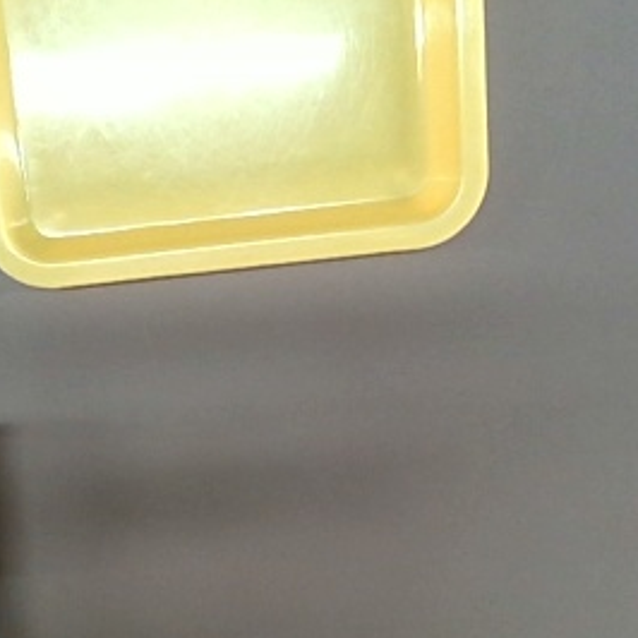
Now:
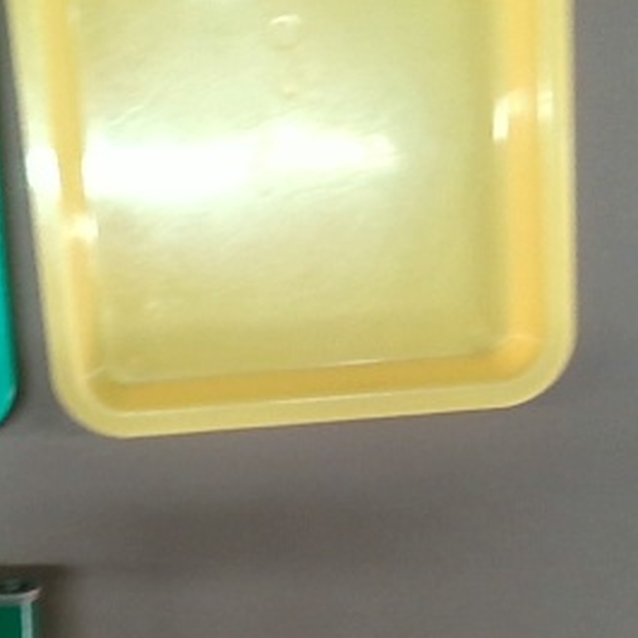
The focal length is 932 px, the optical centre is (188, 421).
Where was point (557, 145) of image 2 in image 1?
out of view
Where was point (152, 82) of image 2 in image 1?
out of view
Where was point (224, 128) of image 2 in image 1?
out of view
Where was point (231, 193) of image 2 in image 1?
[149, 40]
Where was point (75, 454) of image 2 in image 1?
[5, 311]
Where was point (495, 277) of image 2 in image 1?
[412, 121]
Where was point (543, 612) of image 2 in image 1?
[465, 454]
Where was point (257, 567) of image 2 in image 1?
[189, 418]
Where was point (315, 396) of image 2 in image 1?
[237, 243]
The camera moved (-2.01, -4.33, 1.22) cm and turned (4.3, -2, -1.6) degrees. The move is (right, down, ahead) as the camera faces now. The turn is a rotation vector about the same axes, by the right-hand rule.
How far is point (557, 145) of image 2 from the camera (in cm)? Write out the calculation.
In image 1: out of view, so can't triangulate
Estimated depth ~ 45.0 cm
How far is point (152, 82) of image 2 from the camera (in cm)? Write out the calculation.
In image 1: out of view, so can't triangulate
Estimated depth ~ 47.3 cm
